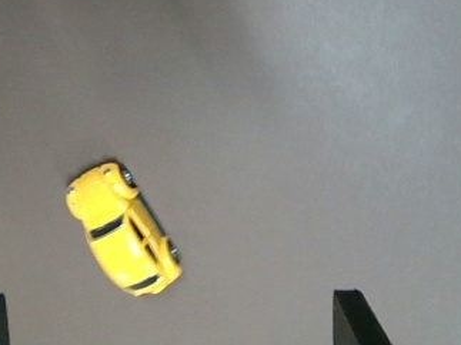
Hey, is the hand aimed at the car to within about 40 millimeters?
no
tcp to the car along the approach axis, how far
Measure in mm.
214 millimeters
